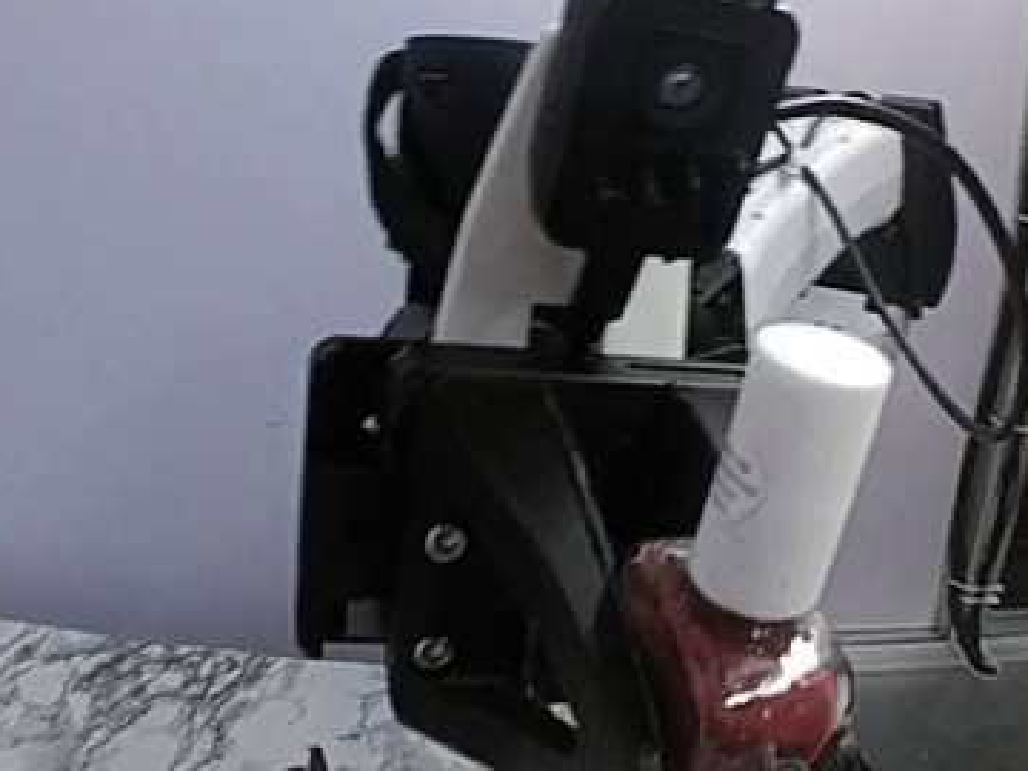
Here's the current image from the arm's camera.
I'm about to grab the white cap located at (812, 398). How wide is it? Reply in plain English.
Answer: Looks like 0.015 metres.
